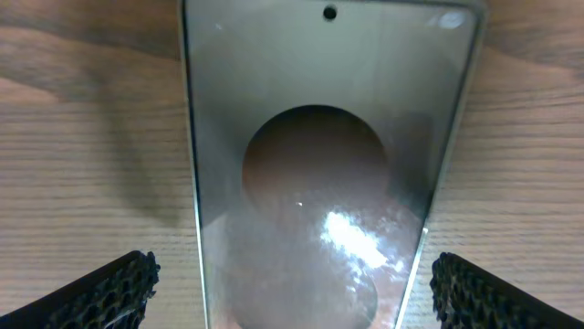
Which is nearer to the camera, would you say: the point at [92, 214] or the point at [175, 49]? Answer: point at [175, 49]
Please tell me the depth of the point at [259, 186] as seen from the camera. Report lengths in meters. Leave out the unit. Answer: 0.101
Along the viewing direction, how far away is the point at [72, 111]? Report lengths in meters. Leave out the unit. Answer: 0.093
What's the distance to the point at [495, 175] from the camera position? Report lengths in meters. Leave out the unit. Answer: 0.101
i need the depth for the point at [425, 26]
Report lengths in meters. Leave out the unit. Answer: 0.083
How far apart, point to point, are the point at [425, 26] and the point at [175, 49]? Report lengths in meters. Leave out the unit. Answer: 0.072
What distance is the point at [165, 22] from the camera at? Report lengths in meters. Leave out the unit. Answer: 0.083
